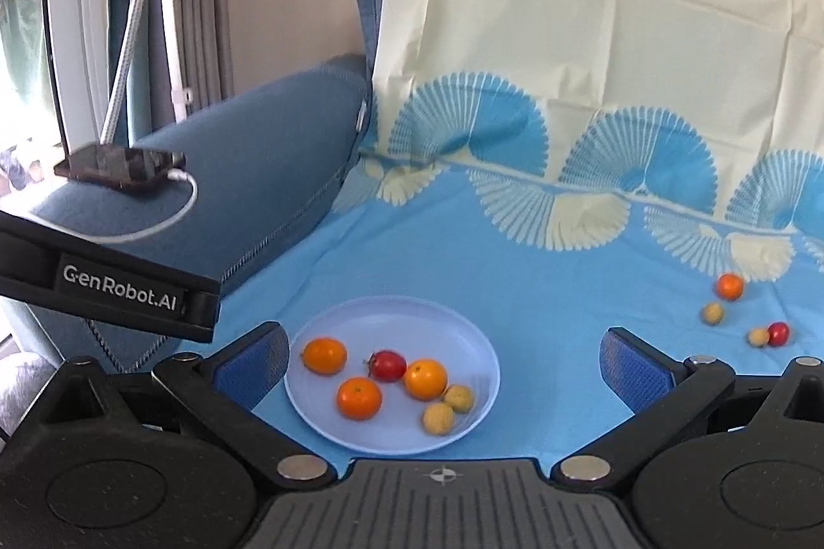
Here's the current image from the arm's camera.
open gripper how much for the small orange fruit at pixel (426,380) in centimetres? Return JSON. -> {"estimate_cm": 3.9}
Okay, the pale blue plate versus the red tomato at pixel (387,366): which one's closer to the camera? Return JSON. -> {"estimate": "red tomato"}
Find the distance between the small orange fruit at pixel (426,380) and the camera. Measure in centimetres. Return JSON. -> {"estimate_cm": 39.6}
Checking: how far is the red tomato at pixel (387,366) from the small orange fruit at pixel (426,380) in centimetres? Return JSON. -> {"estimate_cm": 4.0}
